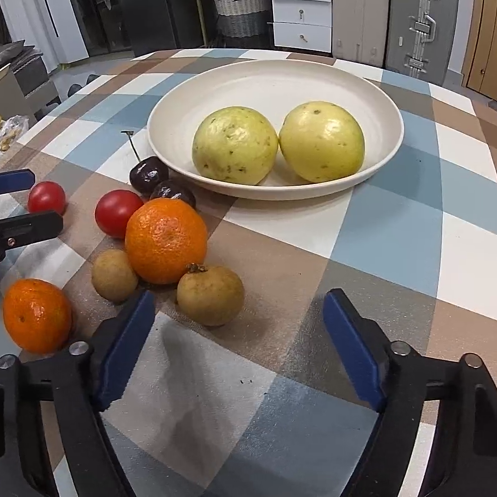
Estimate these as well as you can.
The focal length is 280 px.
Q1. So which is further, the small brown fruit seen at 210,295 or the cream plate seen at 270,79?
A1. cream plate

Q2. What's the grasp width for the small brown fruit seen at 210,295 (centimetres)?
A2. 3.4

Q3. Could you estimate how far the smaller orange seen at 37,315 is from the camera (centimetres)?
A3. 11.7

